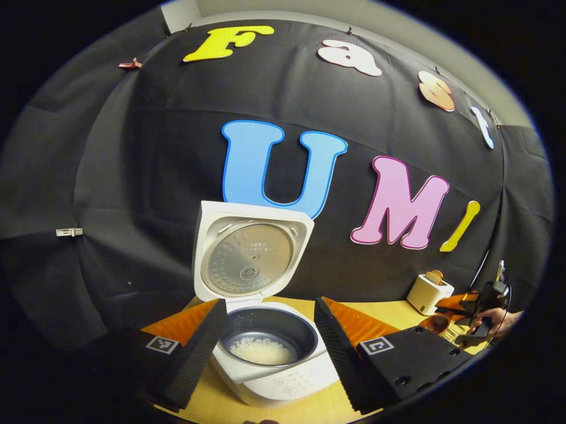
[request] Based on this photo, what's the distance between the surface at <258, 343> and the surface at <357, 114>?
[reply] That's roughly 75 cm.
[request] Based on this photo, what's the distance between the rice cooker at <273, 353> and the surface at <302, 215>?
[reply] That's roughly 39 cm.
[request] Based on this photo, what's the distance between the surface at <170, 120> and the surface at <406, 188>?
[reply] That's roughly 75 cm.
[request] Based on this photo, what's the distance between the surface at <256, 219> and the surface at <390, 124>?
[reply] That's roughly 51 cm.
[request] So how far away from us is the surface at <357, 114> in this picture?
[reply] About 44 cm from the camera.
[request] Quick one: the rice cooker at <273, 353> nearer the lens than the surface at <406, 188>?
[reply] Yes.
